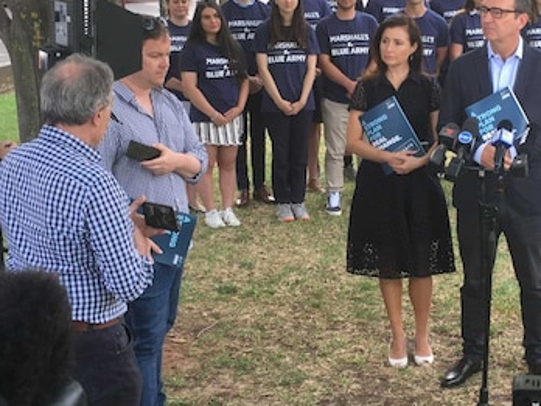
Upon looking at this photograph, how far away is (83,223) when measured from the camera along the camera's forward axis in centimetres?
319

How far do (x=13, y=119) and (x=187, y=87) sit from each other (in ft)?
20.4

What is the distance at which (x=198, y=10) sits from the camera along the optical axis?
804cm

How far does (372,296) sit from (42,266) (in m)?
3.83

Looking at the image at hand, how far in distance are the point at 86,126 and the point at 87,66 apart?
0.71 ft

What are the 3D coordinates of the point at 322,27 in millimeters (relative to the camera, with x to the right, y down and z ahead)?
(497, -1671, 8625)

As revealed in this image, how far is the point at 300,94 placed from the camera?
8455 mm

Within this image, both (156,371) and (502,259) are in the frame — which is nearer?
(156,371)

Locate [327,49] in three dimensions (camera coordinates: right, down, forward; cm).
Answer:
(54, -145, 857)

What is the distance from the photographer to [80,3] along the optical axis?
12.6 ft

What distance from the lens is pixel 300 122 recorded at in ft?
28.0

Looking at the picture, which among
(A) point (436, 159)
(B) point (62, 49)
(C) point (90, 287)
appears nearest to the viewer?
(C) point (90, 287)

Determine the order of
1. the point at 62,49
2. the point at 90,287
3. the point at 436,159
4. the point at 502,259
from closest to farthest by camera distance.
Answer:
the point at 90,287
the point at 62,49
the point at 436,159
the point at 502,259

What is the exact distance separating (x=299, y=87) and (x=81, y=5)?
473 centimetres

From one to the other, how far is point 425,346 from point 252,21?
14.6 ft

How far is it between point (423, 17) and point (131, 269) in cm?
588

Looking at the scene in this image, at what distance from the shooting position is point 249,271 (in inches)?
290

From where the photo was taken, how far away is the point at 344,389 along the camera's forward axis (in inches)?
210

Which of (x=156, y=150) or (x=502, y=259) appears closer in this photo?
(x=156, y=150)

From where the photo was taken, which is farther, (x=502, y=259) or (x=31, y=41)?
(x=502, y=259)

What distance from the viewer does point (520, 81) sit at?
16.1 feet

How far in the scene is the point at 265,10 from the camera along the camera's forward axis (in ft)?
29.6

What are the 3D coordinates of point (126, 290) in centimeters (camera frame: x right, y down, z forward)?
(-50, 30, 327)
